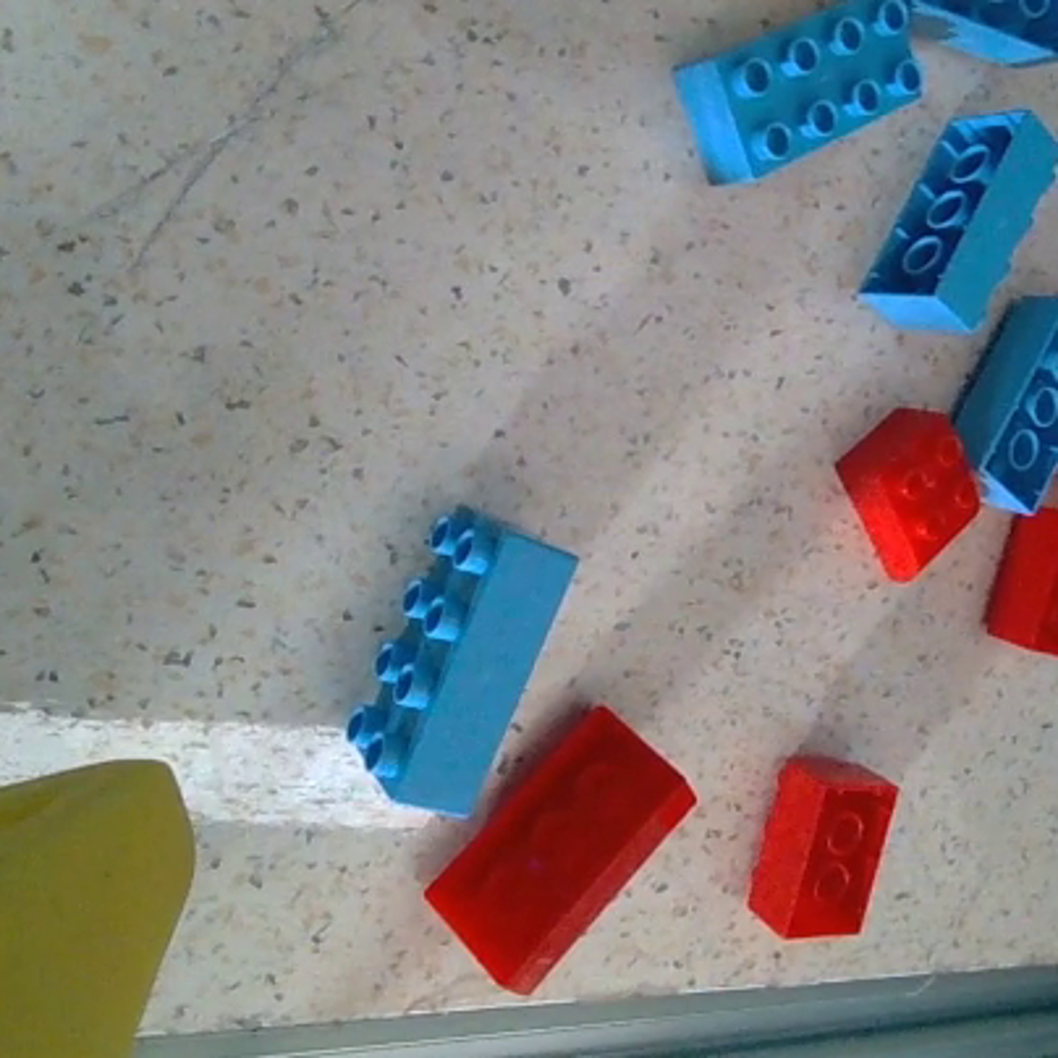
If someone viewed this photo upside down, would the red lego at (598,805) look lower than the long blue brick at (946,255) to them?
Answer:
No
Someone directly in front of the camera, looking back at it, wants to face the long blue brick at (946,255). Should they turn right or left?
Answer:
Left
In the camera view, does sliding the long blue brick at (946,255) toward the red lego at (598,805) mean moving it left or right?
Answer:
Left
